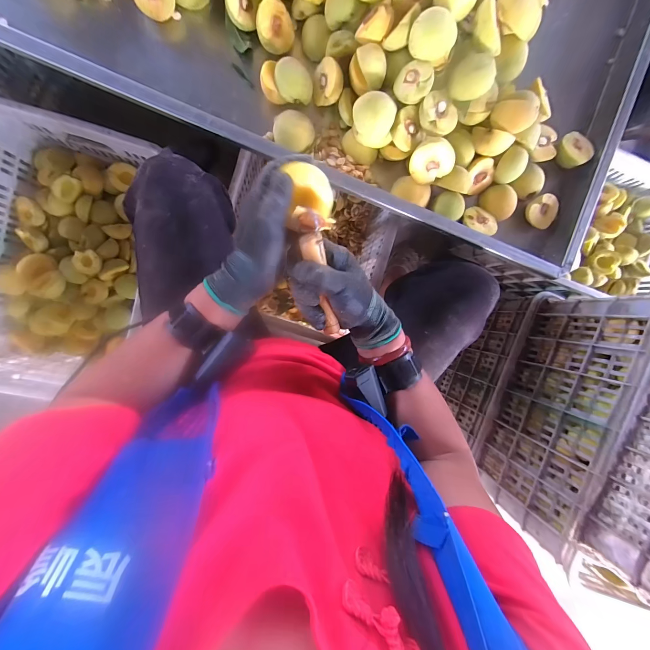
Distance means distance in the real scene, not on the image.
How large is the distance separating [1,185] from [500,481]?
121.1cm

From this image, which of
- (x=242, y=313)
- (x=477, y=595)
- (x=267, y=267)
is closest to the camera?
(x=477, y=595)

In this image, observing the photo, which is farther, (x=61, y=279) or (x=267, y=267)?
(x=61, y=279)

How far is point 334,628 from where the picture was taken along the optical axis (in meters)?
0.144

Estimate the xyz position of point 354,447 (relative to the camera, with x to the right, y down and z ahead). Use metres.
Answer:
(0.025, 0.102, 0.246)

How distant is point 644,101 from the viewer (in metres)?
0.693

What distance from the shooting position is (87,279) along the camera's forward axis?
670 mm

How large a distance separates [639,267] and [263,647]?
112.7cm

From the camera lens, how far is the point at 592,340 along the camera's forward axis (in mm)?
559

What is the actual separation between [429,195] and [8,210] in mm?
863

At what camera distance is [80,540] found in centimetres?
14.2

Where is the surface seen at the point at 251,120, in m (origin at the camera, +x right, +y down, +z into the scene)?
(-0.119, -0.330, 0.480)

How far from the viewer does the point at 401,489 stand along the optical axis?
0.725 ft

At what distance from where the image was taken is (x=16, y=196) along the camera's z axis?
2.065ft

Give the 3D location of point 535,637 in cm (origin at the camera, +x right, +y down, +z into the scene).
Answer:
(12.7, 18.9, 17.9)

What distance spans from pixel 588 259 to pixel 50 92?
1390 millimetres

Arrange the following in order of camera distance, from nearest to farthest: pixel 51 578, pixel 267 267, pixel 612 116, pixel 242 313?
pixel 51 578
pixel 267 267
pixel 242 313
pixel 612 116

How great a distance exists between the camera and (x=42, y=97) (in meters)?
0.699

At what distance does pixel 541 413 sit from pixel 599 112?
59.3 centimetres

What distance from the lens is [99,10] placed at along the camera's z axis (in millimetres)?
448

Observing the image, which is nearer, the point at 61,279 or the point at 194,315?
the point at 194,315

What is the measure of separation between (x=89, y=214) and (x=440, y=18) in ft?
2.406

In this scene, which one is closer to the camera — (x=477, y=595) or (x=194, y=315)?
(x=477, y=595)
